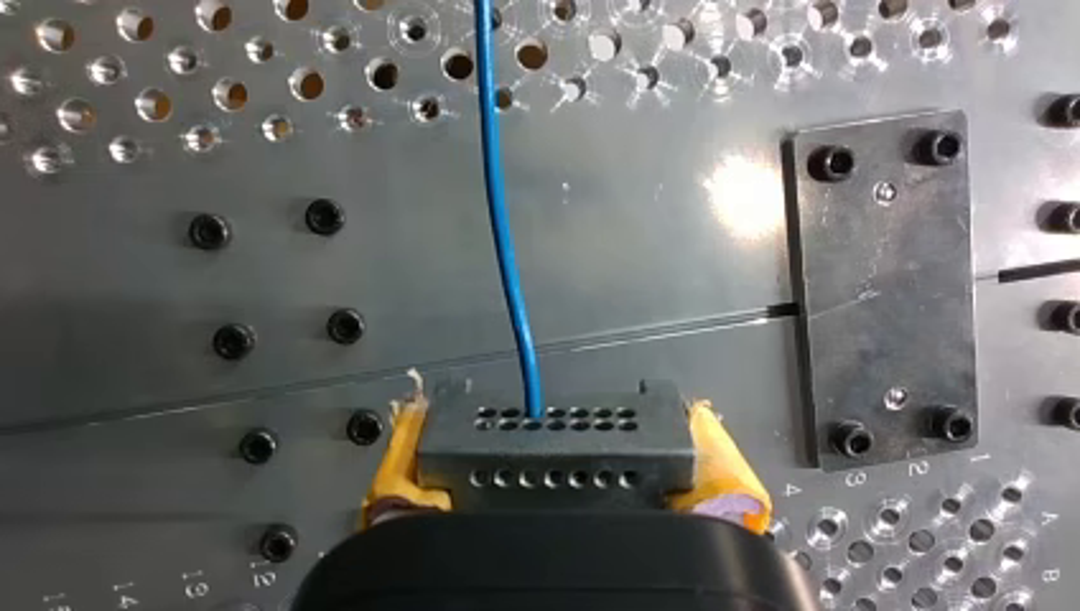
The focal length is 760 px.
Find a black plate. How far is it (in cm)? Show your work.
Pixel: (885, 288)
Opposite edges: (873, 121), (895, 459)
Apparent size = √((895 − 873)² + (459 − 121)²) = 339 px
Actual size ≈ 9.9 cm
Depth = focal length × actual size ÷ apparent size = 760 × 9.9 ÷ 339 = 22.2 cm
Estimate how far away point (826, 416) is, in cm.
22.7
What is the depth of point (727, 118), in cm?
21.3
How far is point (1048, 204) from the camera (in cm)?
22.5
